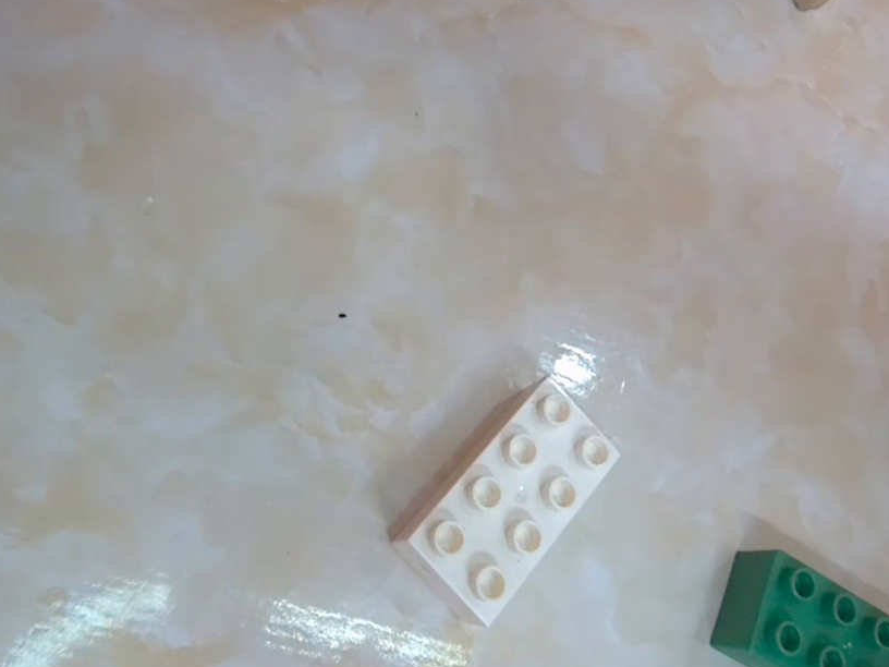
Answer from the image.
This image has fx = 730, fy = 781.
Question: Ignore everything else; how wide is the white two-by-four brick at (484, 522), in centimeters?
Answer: 3.5 cm or so.

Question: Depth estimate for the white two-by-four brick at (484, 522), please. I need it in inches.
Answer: The white two-by-four brick at (484, 522) sits about 8.0 in away.

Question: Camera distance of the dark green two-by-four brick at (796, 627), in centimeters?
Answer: I'd say 21.7 cm.

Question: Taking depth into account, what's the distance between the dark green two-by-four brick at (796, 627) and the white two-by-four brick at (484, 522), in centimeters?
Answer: My estimate is 10.0 cm.

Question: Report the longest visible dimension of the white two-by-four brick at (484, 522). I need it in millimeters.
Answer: It's about 65 mm long.

